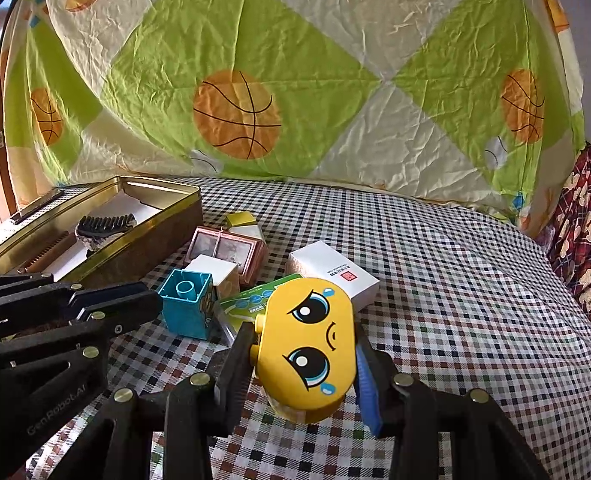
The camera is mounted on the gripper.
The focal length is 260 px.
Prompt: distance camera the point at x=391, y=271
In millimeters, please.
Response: 266 millimeters

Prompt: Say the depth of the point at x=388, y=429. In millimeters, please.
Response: 58 millimeters

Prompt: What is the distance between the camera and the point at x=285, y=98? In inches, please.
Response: 15.0 inches

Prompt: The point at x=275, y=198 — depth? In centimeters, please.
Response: 41.3 centimeters

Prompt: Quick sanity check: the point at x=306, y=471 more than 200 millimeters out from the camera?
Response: nope

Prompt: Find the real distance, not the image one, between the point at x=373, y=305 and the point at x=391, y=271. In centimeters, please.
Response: 6.0 centimeters

